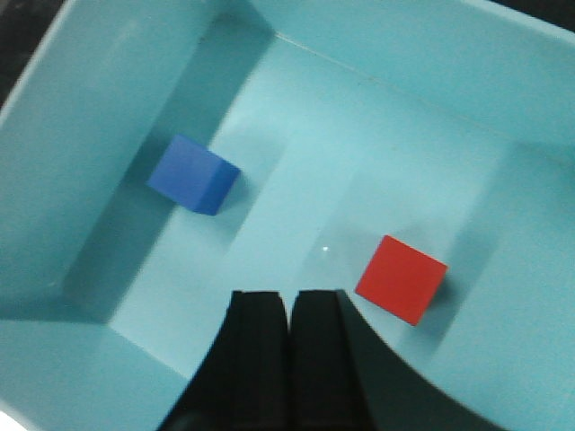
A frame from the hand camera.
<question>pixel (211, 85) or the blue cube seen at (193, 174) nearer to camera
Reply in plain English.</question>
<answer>Between pixel (211, 85) and the blue cube seen at (193, 174), the one that comes first in depth is the blue cube seen at (193, 174).</answer>
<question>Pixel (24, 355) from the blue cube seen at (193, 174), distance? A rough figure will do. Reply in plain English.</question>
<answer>A string stretched from pixel (24, 355) to the blue cube seen at (193, 174) would measure 133 millimeters.</answer>
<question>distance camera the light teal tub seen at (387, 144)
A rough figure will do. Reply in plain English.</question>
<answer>The camera is separated from the light teal tub seen at (387, 144) by 287 millimeters.</answer>
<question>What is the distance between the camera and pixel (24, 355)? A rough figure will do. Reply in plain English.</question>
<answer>The z-distance from the camera to pixel (24, 355) is 238 millimeters.</answer>
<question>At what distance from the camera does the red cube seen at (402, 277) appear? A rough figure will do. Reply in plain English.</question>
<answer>From the viewpoint of this photo, the red cube seen at (402, 277) is 227 millimeters away.</answer>
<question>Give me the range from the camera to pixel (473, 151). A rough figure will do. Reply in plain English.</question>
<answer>The distance between the lens and pixel (473, 151) is 277 millimeters.</answer>
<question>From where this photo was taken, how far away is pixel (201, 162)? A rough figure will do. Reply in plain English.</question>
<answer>Pixel (201, 162) lies at roughly 273 millimeters from the camera.</answer>
